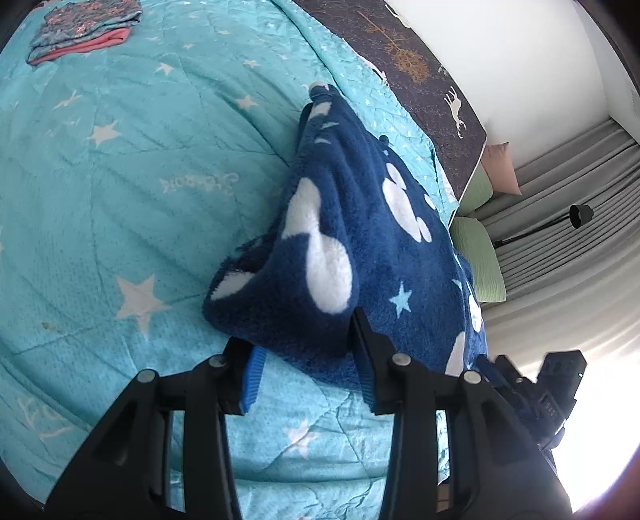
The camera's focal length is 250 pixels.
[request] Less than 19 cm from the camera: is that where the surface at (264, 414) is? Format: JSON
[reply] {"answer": true}
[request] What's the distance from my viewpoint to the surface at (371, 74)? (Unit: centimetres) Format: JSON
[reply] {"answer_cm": 67.9}
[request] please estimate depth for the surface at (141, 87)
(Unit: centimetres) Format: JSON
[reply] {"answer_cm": 12.9}
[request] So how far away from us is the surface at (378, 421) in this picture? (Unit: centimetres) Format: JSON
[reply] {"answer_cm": 14.3}
